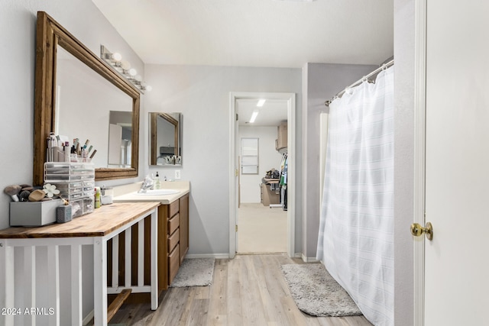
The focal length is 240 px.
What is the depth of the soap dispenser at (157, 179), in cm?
284.3
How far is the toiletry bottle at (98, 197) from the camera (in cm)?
178.7
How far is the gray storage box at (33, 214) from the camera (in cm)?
117.8
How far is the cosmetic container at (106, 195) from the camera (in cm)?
191.7
